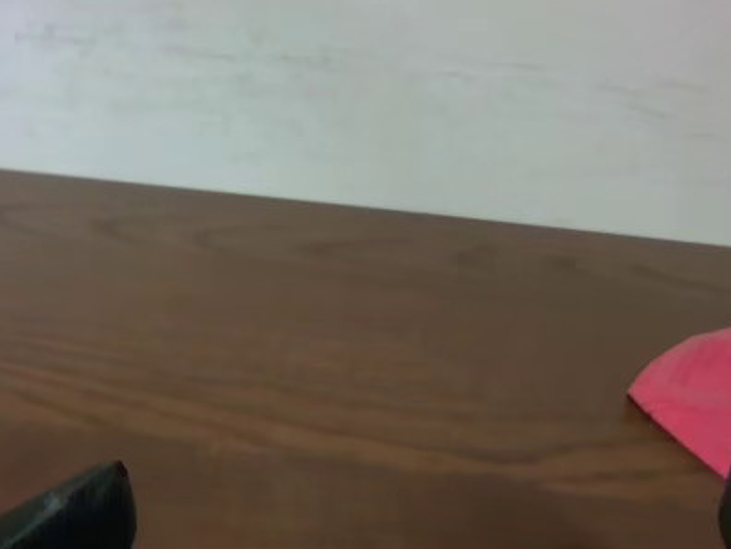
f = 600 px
- What distance is point [240, 143] from the camera at (centimetres)?
- Approx. 61.9 centimetres.
- Please verify whether the lens is less than 30 centimetres from point [202, 150]. True or false?
- False.
- Say whether point [613, 542] sits closer to the lens than point [602, 372] does. True or false?
- True.
- In the actual world, point [613, 542] is how far from point [240, 143] (centimetres)?
- Approx. 49.5 centimetres.
- How far off is point [602, 372] from point [451, 48] (centimetres)?
- Approx. 31.2 centimetres.
- More than 40 centimetres between the camera and point [451, 48]? True or false?
- True.
